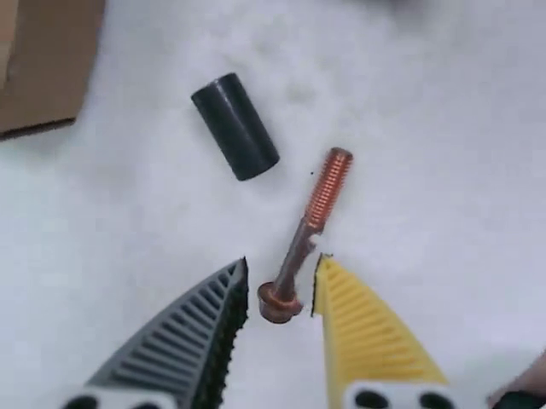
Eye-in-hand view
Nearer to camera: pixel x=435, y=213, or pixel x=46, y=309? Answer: pixel x=435, y=213
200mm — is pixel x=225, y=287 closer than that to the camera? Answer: yes
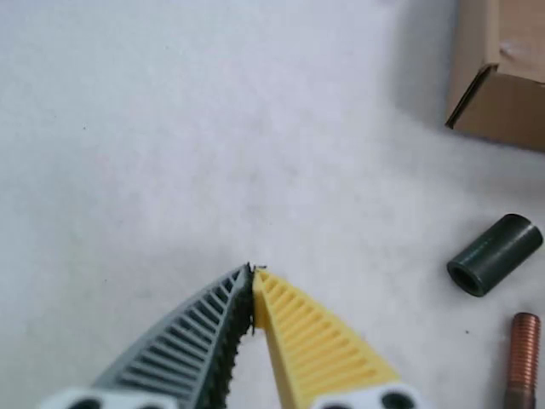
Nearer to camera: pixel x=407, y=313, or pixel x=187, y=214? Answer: pixel x=407, y=313
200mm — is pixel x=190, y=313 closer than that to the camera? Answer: yes
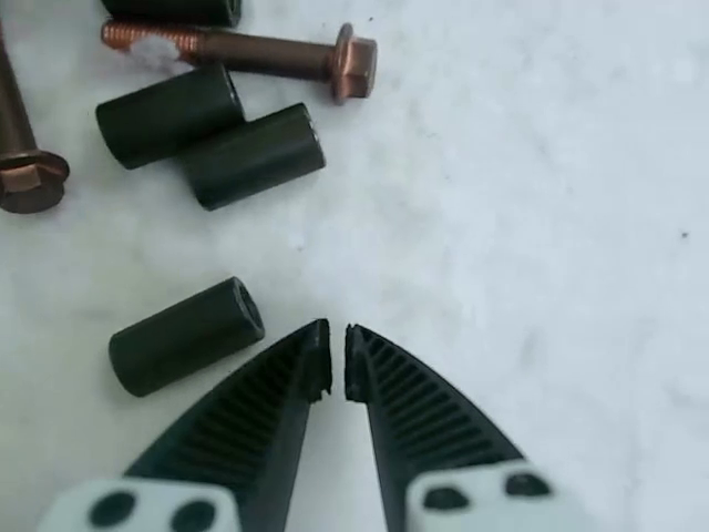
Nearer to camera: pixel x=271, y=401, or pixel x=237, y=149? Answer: pixel x=271, y=401
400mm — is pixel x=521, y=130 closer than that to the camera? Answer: yes
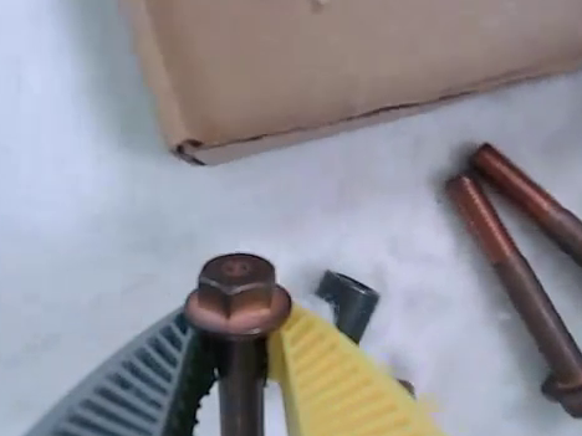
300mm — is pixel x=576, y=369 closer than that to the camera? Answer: yes
